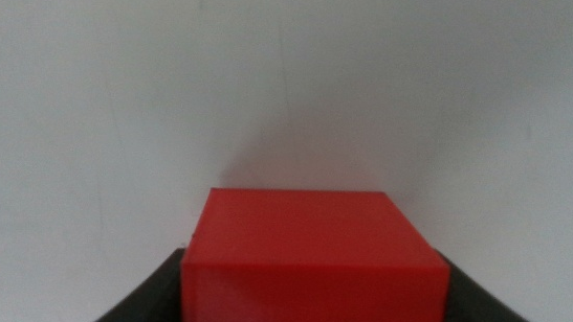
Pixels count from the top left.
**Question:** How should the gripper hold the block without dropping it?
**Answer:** Close the fingers evenly on two opposite sides and keep a steady, gentle grip.

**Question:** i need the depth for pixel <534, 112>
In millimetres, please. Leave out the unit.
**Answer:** 133

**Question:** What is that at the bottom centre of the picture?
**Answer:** A red block.

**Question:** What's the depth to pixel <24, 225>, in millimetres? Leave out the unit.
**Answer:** 138

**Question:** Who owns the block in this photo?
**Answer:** The photo can't tell me that.

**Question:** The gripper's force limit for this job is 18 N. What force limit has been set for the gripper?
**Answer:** 18 N.

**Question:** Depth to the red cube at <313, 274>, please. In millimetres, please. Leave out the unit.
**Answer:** 95

